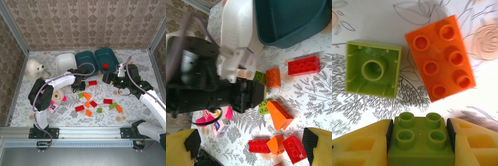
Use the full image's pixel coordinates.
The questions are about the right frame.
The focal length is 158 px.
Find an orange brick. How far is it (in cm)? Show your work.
Pixel: (442, 63)
Endpoints: (429, 24), (454, 93)
Size in pixels = sqrt((454 - 429)**2 + (93 - 24)**2) = 73 px
Actual size ~ 4.6 cm
Depth = focal length * actual size / size in pixels = 158 * 4.6 / 73 = 10.0 cm
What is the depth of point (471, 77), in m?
0.099
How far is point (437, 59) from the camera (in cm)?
9.6
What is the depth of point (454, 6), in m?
0.106
